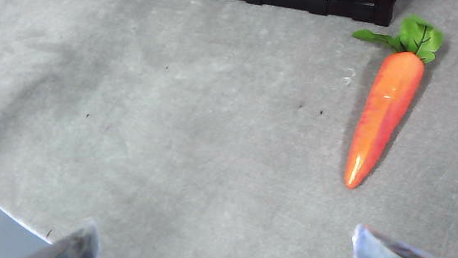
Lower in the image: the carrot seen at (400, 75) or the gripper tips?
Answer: The gripper tips.
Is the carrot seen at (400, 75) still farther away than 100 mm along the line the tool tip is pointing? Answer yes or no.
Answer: Yes.
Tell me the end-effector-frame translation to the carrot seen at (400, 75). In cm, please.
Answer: Right: 16 cm, up: 2 cm and forward: 24 cm.
